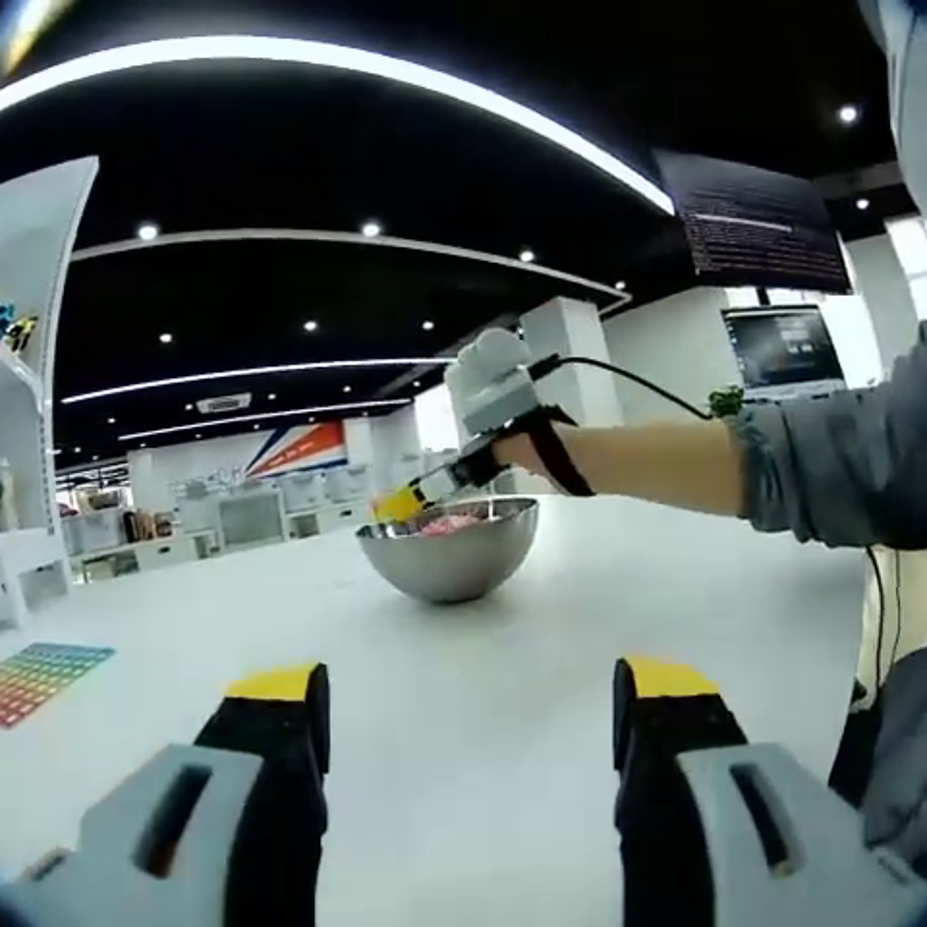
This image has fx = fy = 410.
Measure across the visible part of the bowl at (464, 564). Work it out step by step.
True size ~ 15.5 cm
Edge pixels: (378, 572), (534, 533)
Size in pixels = sqrt((534 - 378)**2 + (572 - 533)**2) = 161 px
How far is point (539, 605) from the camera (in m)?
0.369
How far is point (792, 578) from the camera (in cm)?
26.6
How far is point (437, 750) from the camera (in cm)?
18.0
